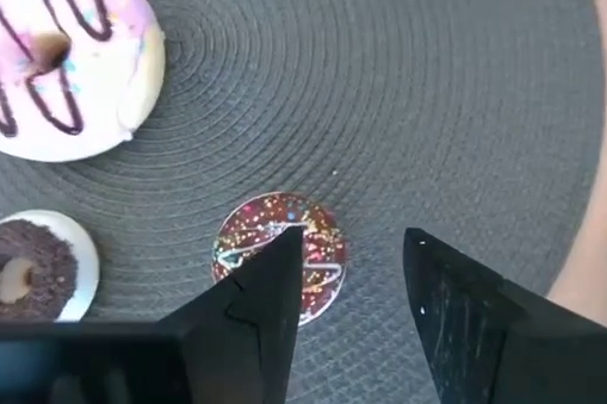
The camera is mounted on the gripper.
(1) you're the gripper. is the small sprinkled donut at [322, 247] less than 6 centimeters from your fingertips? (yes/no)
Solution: yes
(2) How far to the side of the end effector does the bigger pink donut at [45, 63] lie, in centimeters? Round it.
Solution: Roughly 12 centimeters to the left.
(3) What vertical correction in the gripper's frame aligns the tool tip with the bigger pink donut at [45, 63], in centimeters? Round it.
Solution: Move the gripper 5 centimeters up.
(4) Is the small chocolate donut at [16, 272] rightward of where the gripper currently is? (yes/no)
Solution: no
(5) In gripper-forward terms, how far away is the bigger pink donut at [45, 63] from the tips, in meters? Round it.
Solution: It's 0.06 meters.
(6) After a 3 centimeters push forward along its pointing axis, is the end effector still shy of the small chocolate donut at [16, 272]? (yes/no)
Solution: no
